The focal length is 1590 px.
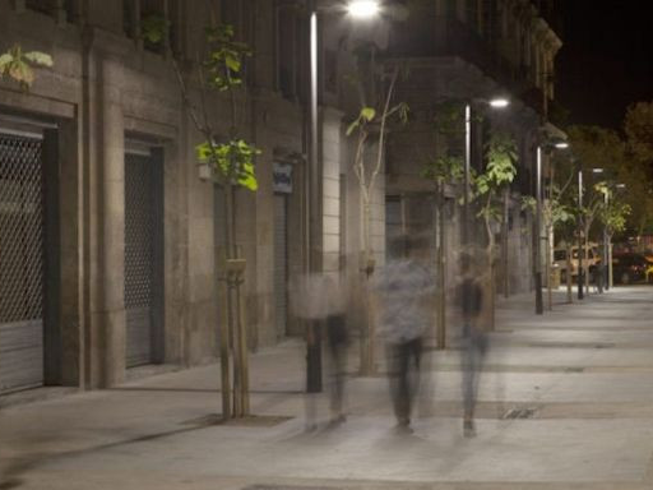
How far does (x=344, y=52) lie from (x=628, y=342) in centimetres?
901

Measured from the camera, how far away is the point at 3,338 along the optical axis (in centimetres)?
1843

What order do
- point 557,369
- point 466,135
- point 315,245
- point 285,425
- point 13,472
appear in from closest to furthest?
point 13,472
point 285,425
point 315,245
point 557,369
point 466,135

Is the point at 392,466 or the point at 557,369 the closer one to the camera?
the point at 392,466

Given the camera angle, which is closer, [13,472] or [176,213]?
[13,472]

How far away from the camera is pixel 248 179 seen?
57.7 ft

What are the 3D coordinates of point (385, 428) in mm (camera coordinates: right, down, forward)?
(571, 1762, 15331)

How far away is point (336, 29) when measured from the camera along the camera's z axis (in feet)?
108

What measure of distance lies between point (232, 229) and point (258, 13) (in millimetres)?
11588

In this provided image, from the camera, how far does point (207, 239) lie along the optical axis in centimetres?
2482

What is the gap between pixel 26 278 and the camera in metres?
19.3

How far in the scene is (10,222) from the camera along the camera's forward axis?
1885 centimetres

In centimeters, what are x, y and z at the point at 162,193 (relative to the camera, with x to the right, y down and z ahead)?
(-242, -76, 2340)

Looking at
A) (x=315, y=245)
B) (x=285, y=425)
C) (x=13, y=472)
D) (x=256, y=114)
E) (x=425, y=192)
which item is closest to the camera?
(x=13, y=472)

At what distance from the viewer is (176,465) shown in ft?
42.0

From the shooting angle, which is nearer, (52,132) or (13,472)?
(13,472)

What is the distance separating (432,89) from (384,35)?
690cm

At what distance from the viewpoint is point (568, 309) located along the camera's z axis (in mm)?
45874

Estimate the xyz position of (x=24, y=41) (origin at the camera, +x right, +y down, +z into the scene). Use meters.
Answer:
(-3.45, -2.32, 18.09)

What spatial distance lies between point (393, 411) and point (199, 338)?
7956 millimetres

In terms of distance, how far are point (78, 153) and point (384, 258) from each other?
1965cm

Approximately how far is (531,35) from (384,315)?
5571 cm

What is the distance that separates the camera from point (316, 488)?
1157 cm
